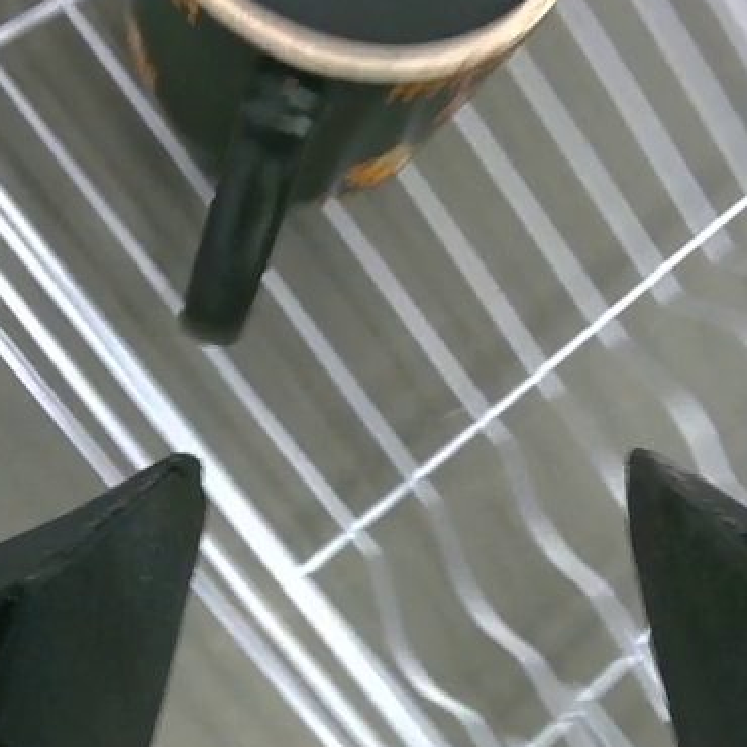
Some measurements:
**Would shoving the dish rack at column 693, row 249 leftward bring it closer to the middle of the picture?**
Yes.

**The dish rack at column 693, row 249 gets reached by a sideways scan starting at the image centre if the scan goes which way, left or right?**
Right.

